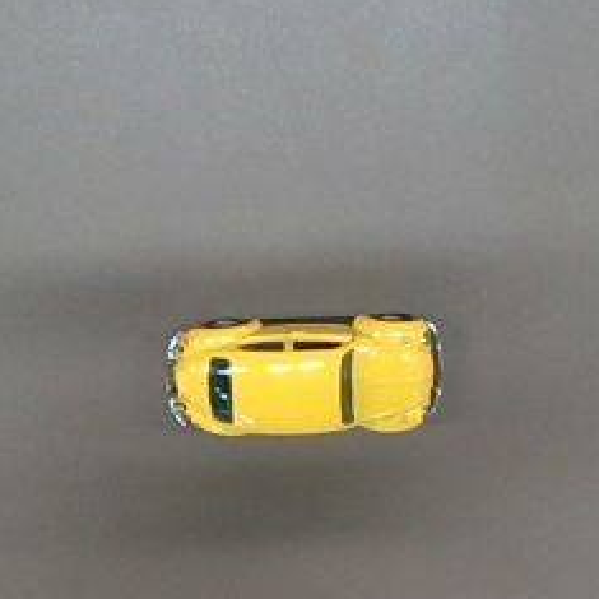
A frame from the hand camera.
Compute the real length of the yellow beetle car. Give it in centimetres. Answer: 11 cm
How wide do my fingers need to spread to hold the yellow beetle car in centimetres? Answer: 5 cm
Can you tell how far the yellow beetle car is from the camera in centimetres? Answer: 38 cm
